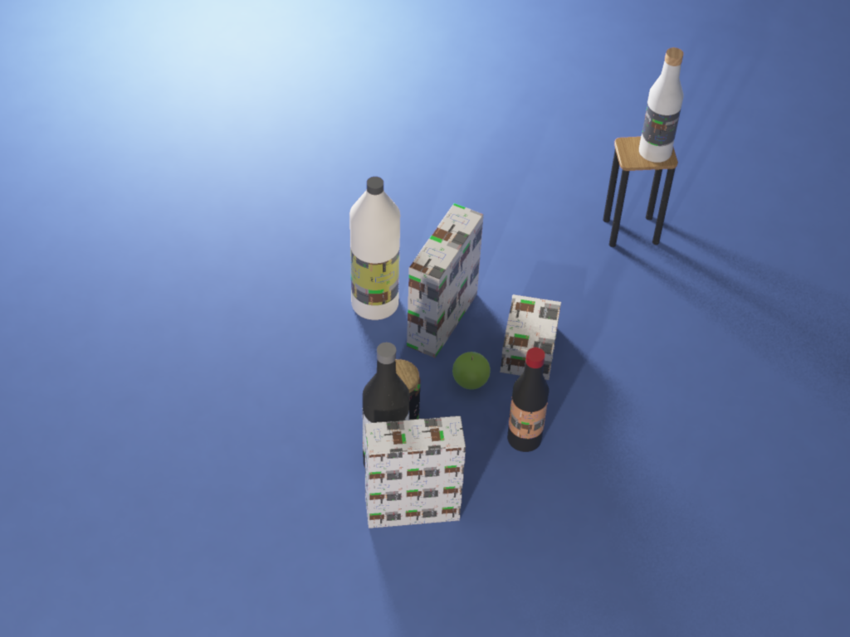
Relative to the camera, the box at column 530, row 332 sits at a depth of 9 ft.
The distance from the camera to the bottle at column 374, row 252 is 8 ft.
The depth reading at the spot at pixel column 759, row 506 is 8 ft.
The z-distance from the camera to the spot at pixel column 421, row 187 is 10 ft.
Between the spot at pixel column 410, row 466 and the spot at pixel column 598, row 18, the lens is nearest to the spot at pixel column 410, row 466.
